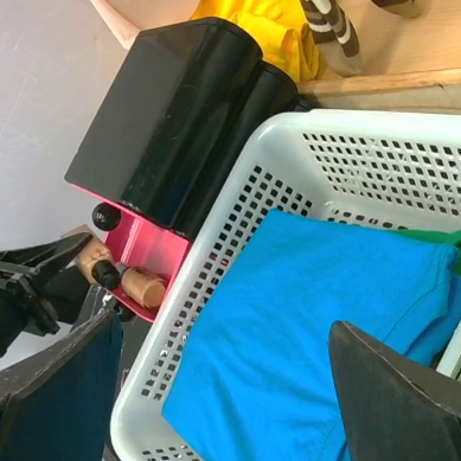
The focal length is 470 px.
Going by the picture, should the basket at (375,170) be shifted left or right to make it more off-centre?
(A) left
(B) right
B
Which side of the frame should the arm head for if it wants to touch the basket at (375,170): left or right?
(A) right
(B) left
A
